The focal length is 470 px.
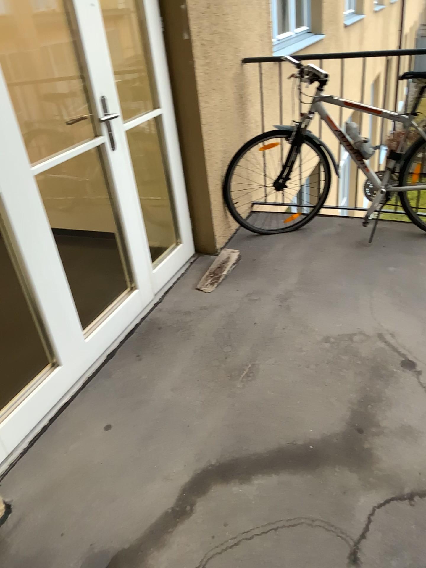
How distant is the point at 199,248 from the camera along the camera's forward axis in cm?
295

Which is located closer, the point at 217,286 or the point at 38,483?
the point at 38,483

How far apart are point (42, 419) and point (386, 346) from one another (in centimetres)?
148

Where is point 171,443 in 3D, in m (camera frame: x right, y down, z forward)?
(-0.15, 0.61, 1.73)

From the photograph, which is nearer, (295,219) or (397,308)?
(397,308)

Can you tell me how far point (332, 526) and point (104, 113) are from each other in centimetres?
178

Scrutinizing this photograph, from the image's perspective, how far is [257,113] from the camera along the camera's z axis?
10.4 feet

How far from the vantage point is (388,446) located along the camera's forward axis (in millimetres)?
1613

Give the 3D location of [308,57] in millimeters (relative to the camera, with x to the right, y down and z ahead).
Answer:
(652, -1489, 3186)

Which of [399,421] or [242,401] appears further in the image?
[242,401]

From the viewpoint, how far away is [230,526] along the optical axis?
143 centimetres

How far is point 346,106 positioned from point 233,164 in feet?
2.39

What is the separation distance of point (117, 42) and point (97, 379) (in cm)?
184

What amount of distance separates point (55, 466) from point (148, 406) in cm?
41

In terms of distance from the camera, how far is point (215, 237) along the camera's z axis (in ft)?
9.75

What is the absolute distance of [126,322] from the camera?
2.33m

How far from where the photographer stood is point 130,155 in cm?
297

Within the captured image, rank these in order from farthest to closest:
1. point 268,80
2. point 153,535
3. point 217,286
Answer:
point 268,80
point 217,286
point 153,535

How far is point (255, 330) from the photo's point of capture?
2268 millimetres

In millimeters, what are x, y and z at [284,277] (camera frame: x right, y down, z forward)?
(407, -3, 2664)

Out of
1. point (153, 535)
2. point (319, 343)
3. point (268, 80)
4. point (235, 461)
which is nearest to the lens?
point (153, 535)

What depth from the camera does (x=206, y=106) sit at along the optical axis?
8.69 feet

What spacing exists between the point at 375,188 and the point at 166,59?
55.9 inches
